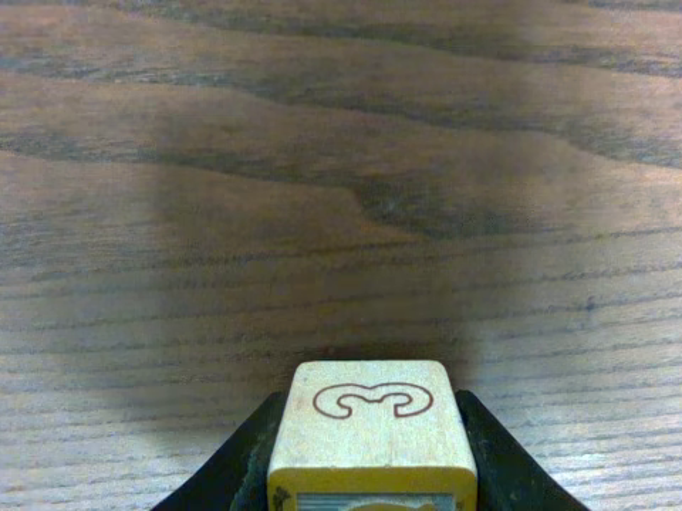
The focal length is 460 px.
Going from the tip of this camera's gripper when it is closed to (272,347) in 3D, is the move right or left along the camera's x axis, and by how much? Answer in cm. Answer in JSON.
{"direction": "left", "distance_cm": 1.8}

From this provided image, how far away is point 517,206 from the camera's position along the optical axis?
0.092 metres

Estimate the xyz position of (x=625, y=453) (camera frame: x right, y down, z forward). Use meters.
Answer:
(0.066, 0.046, 0.103)

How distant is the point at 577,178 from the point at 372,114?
0.143 feet

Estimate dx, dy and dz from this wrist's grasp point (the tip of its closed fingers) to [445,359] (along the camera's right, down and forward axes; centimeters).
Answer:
(1.8, -1.2, 0.2)

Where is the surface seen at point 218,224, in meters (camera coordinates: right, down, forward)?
(-0.024, -0.006, 0.091)

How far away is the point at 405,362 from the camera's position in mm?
91

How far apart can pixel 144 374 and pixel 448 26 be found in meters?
0.091

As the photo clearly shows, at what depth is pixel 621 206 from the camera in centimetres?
9.3

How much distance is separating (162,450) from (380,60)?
9.1 cm

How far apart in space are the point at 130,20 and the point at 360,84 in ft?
0.141

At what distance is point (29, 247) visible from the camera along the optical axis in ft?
0.297

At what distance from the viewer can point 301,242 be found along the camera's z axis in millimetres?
92

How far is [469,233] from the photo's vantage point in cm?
9.3

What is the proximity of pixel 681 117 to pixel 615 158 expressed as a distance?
0.016 meters

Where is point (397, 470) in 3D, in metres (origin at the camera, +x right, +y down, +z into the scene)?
(0.008, 0.031, 0.066)

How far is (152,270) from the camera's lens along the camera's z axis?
0.092 metres

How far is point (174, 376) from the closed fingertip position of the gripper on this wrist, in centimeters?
3.9

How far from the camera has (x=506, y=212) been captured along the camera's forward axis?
0.092 m

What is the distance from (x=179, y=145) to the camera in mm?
88

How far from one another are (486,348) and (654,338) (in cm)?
3.8
